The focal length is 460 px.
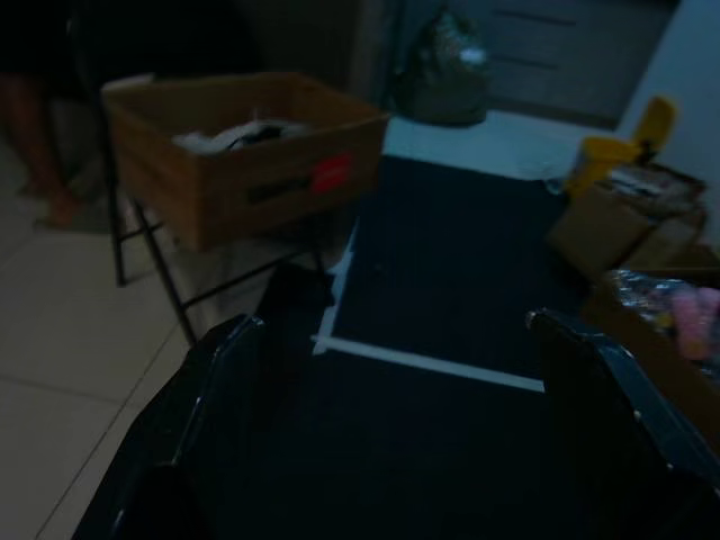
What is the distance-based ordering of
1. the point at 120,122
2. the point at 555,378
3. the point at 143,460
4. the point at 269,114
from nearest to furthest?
the point at 143,460 → the point at 555,378 → the point at 120,122 → the point at 269,114

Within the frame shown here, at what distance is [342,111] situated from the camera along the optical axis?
3.388 feet

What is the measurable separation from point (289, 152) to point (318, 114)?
0.338 m

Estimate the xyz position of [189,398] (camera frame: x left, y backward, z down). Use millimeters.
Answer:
(28, -73, 21)

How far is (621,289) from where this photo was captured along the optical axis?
3.190 feet

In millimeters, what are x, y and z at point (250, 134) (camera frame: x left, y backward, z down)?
(224, -903, -263)

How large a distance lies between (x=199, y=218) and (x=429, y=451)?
2.105 ft

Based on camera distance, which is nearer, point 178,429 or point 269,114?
point 178,429

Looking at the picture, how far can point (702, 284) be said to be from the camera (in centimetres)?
102.6

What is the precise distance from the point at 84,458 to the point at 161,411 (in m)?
0.991

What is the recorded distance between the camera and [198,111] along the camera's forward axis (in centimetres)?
96.0

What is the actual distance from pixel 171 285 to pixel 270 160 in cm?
38.5

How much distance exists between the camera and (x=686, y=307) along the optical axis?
0.870 m

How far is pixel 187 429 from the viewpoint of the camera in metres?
0.068

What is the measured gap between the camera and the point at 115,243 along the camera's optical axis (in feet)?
3.657

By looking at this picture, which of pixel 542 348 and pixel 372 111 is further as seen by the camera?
pixel 372 111

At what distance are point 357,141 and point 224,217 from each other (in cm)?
30.6

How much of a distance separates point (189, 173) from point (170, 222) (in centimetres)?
14.1

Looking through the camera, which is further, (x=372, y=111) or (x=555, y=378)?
(x=372, y=111)

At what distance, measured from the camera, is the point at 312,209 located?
91.8 centimetres

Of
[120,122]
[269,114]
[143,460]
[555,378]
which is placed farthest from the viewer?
[269,114]

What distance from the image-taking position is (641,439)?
68mm

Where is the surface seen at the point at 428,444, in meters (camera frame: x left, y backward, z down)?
(-0.132, -0.962, 0.368)
